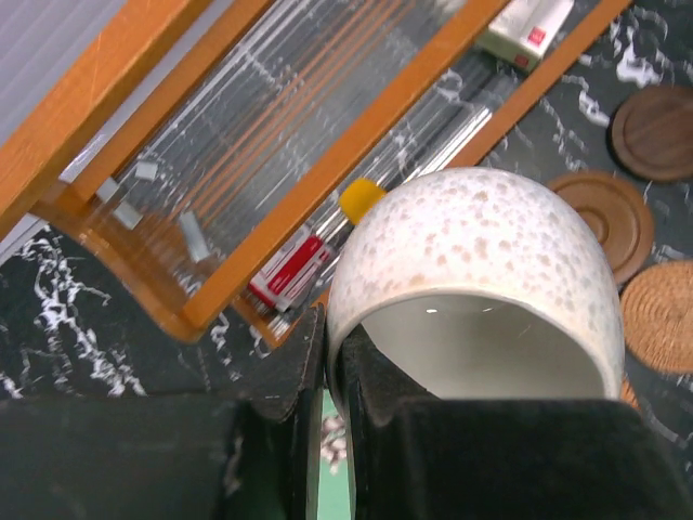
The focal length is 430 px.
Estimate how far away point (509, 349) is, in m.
0.160
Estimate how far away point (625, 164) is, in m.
0.383
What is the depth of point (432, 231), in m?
0.117
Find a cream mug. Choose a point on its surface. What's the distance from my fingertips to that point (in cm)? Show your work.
Where the fingertips would meet: at (333, 317), depth ~ 14.9 cm
Cream mug: at (474, 278), depth ~ 10.2 cm
Forward = object depth - fingertip depth = 10.2 - 14.9 = -4.7 cm
Right of the fingertips ~ 3.5 cm
Down from the fingertips ~ -1.5 cm
Distance = sqrt(forward**2 + right**2 + down**2) = sqrt((-4.7)**2 + 3.5**2 + (-1.5)**2) = 6.0 cm
